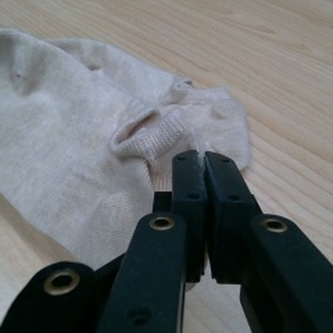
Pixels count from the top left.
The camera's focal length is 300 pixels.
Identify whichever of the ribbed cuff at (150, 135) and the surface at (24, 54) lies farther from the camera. the surface at (24, 54)
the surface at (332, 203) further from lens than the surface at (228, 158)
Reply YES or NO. YES
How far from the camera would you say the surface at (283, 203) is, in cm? 16.7 centimeters
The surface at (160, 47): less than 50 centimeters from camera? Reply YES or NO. YES
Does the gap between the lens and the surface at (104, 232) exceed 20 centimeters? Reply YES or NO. NO
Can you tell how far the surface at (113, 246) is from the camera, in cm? 10.9 centimeters
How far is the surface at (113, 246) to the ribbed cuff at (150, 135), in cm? 4.3 centimeters
